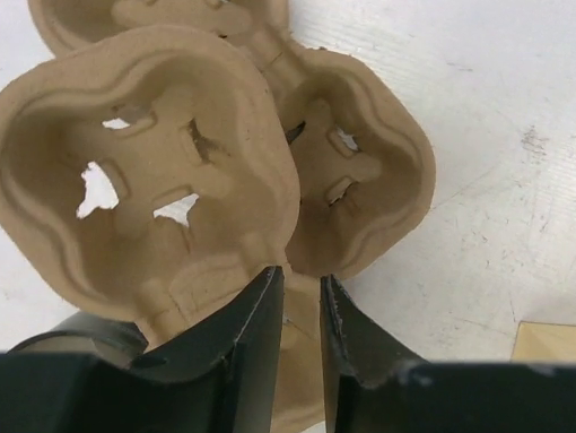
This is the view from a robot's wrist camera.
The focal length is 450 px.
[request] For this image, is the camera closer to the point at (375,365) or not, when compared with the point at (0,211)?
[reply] yes
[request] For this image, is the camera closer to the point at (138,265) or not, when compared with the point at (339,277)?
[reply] yes
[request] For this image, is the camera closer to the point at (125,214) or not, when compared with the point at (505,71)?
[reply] yes
